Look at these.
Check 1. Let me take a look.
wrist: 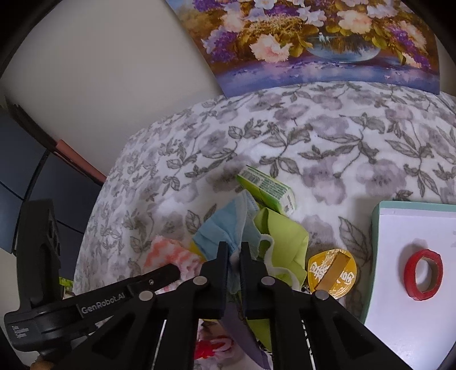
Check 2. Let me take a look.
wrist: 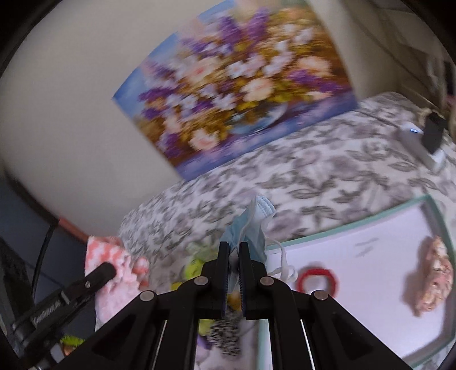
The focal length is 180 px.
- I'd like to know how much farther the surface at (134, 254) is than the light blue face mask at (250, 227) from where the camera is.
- The depth of the surface at (134, 254) exceeds that of the light blue face mask at (250, 227) by 402 millimeters.
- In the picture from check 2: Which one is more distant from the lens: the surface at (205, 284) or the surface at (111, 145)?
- In terms of distance to the camera, between the surface at (205, 284) and the surface at (111, 145) the larger belongs to the surface at (111, 145).
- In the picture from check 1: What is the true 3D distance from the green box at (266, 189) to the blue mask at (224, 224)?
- A string stretched from the green box at (266, 189) to the blue mask at (224, 224) would measure 55 millimeters.
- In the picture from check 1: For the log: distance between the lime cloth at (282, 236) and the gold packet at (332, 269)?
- As the crow flies, the lime cloth at (282, 236) to the gold packet at (332, 269) is 62 millimeters.
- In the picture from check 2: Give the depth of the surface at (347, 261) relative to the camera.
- Seen from the camera, the surface at (347, 261) lies at a depth of 199 millimeters.
